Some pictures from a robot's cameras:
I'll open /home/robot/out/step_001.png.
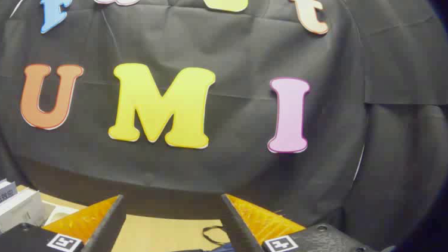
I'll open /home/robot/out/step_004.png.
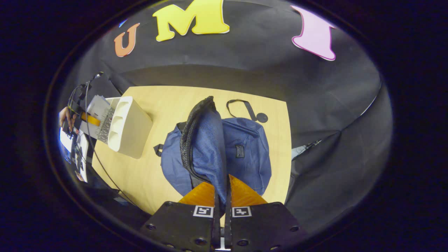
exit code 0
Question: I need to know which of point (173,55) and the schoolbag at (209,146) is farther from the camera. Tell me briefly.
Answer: Of point (173,55) and the schoolbag at (209,146), the one with the larger depth is point (173,55).

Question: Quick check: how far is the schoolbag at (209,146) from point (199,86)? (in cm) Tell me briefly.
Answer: The Euclidean distance from the schoolbag at (209,146) to point (199,86) measures 57.5cm.

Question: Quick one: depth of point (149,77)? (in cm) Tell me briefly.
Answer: The estimated depth of point (149,77) from the camera is 53.3cm.

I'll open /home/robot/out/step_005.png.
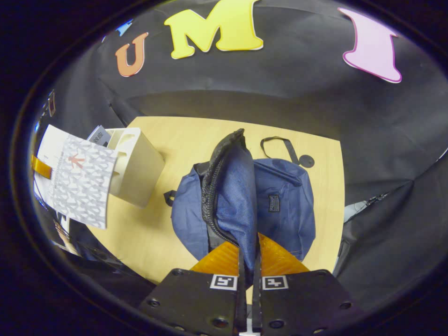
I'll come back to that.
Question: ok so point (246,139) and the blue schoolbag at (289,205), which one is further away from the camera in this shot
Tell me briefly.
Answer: Looking at point (246,139) and the blue schoolbag at (289,205), the one further back is point (246,139).

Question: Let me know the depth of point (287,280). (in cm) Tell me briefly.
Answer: The range from the camera to point (287,280) is 5.7cm.

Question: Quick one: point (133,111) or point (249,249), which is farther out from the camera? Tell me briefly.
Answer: Of the pair point (249,249) and point (133,111), the one farther out is point (133,111).

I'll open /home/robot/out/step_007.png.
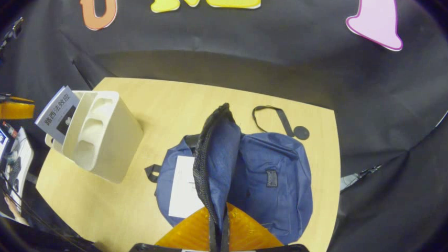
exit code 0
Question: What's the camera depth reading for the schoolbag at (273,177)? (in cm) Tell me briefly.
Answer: From where the picture was taken, the schoolbag at (273,177) is about 40.8cm away.

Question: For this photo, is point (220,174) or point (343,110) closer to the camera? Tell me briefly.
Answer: Of the two, point (220,174) and point (343,110), the one nearest the camera is point (220,174).

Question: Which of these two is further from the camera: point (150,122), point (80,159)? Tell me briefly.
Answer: Ranking point (150,122) and point (80,159) by depth, the farther comes out as point (150,122).

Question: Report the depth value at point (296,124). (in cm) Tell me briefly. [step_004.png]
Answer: From where the picture was taken, point (296,124) is about 62.0cm away.

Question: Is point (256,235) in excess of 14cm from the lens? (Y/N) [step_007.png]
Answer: N

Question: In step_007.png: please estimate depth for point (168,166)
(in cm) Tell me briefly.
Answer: Looking through the camera, point (168,166) is about 42.5cm away.

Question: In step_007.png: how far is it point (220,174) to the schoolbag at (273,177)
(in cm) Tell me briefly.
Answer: distance from point (220,174) to the schoolbag at (273,177) is roughly 32.6cm

